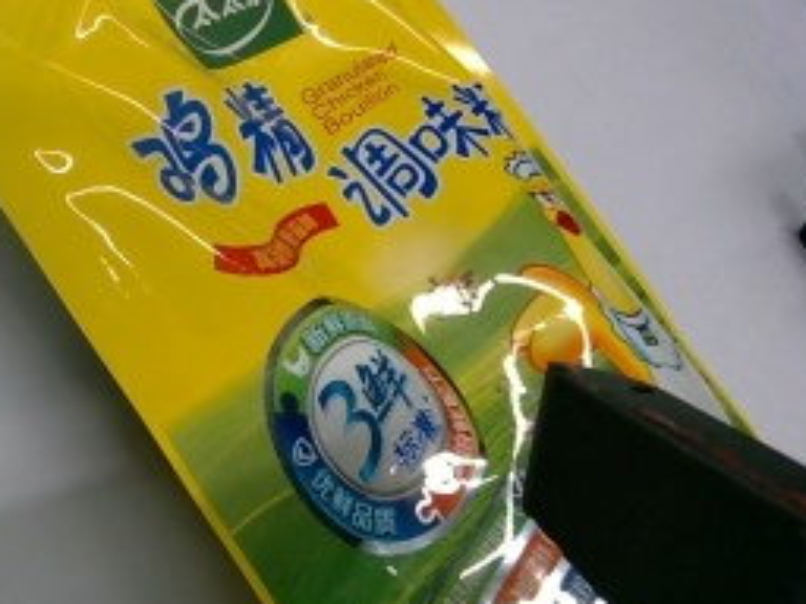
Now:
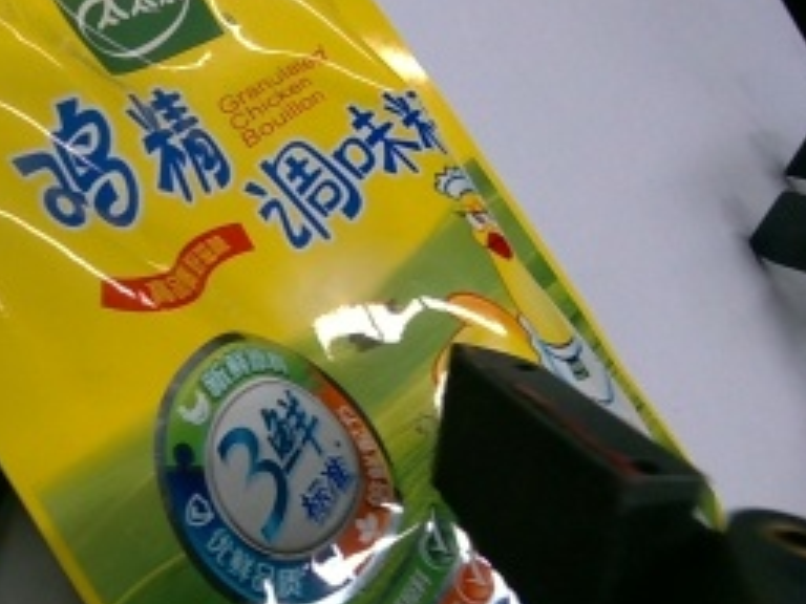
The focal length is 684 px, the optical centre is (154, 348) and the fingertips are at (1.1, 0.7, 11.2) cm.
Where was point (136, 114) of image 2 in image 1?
[232, 105]
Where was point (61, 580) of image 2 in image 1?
[187, 507]
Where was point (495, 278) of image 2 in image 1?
[566, 251]
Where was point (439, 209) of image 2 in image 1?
[510, 189]
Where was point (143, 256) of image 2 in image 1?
[245, 229]
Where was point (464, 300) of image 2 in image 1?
[538, 271]
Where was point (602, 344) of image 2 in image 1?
[668, 322]
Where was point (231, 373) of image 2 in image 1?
[328, 332]
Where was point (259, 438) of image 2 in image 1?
[355, 391]
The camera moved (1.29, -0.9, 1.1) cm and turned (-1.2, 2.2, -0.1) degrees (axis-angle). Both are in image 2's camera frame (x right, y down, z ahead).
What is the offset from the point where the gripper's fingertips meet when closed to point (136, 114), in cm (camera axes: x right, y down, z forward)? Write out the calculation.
In image 1: (232, 105)
Lens distortion: small
Without the rotation = (232, 105) rotated by (1.2, -2.2, 0.1) degrees = (206, 90)
Parallax in x = 206 - 136 = 70 px
Pixels from centre = 206 - 154 = 52 px
Depth = (focal length * move right - pixels from centre * move ahead) / parallax = (684 * 1.29 - 52 * 1.1) / 70 = (882.36 - 57.2) / 70 = 825.16 / 70 = 11.8 cm
Right of the camera = (x - centre x) * depth / focal length = (136 - 154) * 11.8 / 684 = -0.3 cm
Down from the camera = (y - centre y) * depth / focal length = (114 - 348) * 11.8 / 684 = -4.0 cm
From the fingertips = (right, down, depth) - fingertips = (-0.3, -4.0, 11.8) - (1.1, 0.7, 11.2) = (-1.4, -4.7, 0.6) cm
Between the fingers? no
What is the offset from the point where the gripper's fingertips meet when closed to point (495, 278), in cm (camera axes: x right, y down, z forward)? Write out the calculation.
In image 1: (566, 251)
Lens distortion: small
Without the rotation = (566, 251) rotated by (1.2, -2.2, 0.1) degrees = (532, 239)
Parallax in y = 239 - 278 = -39 px
Pixels from centre = 239 - 348 = -109 px
Depth = (focal length * move down - pixels from centre * move ahead) / parallax = (684 * (-0.9) - (-109) * 1.1) / (-39) = (-615.6 - (-119.9)) / (-39) = -495.7 / (-39) = 12.7 cm
Right of the camera = (x - centre x) * depth / focal length = (495 - 154) * 12.7 / 684 = 6.3 cm
Down from the camera = (y - centre y) * depth / focal length = (278 - 348) * 12.7 / 684 = -1.3 cm
From the fingertips = (right, down, depth) - fingertips = (6.3, -1.3, 12.7) - (1.1, 0.7, 11.2) = (5.2, -2.0, 1.5) cm
Between the fingers? no
